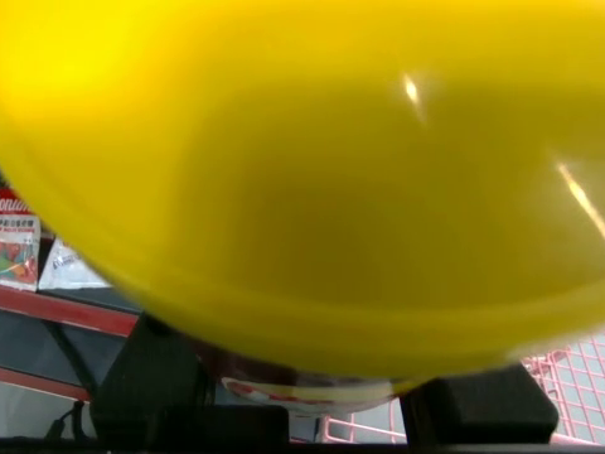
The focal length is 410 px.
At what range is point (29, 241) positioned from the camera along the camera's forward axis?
619mm

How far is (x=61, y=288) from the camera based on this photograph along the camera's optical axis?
60.7 centimetres

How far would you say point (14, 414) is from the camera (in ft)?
3.036

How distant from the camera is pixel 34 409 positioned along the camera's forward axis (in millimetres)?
935

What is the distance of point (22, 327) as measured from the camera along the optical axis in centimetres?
94.6

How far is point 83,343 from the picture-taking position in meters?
0.948

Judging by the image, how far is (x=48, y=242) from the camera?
0.637 m

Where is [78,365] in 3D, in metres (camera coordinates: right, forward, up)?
(-0.530, 0.924, -0.327)

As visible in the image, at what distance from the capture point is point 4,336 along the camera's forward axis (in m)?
0.932

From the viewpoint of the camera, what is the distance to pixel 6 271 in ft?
1.983

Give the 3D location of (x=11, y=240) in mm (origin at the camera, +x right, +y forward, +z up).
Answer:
(-466, 616, -21)
